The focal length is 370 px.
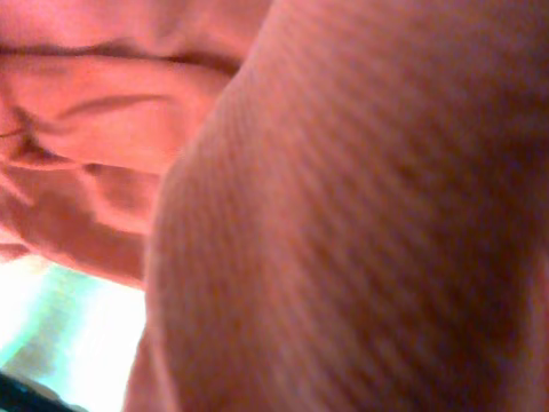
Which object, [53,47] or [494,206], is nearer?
[494,206]

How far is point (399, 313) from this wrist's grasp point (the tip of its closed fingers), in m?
0.049

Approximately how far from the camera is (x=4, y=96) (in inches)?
5.62

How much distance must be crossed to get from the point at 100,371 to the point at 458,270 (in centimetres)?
35.4

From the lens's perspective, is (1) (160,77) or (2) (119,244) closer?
(1) (160,77)

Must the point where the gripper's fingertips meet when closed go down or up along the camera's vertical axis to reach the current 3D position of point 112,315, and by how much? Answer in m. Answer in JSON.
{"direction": "down", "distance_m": 0.045}

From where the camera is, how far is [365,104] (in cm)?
6.3

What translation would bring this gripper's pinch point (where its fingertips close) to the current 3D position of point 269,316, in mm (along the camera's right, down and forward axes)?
(4, -16, -32)

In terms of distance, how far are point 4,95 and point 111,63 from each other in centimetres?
4.8

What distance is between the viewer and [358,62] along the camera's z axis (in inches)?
2.56

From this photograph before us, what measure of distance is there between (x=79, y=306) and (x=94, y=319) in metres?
0.015

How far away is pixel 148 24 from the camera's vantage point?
5.07 inches

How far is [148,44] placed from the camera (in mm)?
133

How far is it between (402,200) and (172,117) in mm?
108

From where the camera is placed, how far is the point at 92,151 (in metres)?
0.153

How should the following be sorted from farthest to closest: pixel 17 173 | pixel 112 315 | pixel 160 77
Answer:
pixel 112 315 → pixel 17 173 → pixel 160 77

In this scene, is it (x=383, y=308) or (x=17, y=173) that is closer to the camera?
(x=383, y=308)

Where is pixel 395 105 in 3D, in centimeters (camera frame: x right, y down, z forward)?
(2.0, -1.6, 6.2)

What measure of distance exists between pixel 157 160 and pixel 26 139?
0.064m

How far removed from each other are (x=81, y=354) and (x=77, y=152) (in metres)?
0.242

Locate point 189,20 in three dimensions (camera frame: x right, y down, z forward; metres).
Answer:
(-0.030, -0.064, 0.126)

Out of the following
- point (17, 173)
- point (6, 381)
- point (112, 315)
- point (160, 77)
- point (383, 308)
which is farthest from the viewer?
point (6, 381)

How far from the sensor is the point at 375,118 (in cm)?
6.2

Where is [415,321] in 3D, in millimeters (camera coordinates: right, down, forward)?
(21, 17, 56)

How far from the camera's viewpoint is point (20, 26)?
13.4 centimetres

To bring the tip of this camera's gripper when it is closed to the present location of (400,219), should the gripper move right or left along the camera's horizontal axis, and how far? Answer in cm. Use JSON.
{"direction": "right", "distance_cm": 2.5}

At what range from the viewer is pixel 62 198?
0.177 metres
